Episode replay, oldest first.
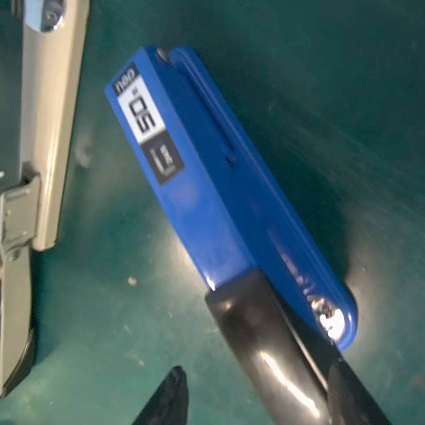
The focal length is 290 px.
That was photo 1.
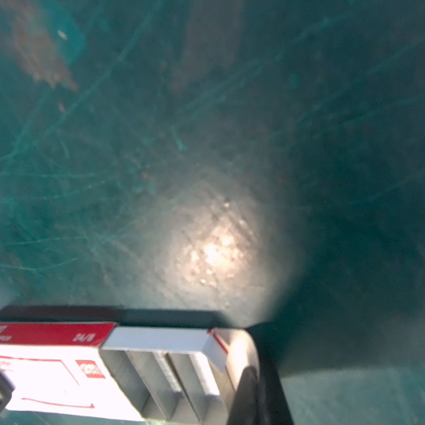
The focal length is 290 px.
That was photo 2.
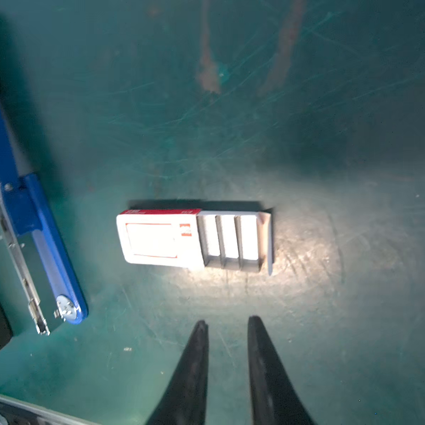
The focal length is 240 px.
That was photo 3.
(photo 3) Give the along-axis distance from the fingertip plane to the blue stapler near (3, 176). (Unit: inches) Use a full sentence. Along where the gripper points, the separation between its tips and the blue stapler near (3, 176) is 5.1 inches.
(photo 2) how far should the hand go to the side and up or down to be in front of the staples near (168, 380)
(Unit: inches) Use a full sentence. Lining the jaws up with the staples near (168, 380) requires a translation of 1.1 inches to the left and 0.3 inches down.
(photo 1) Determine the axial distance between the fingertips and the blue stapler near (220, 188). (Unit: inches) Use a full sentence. The blue stapler near (220, 188) lies ahead of the gripper tips, along the gripper axis, by 1.3 inches.
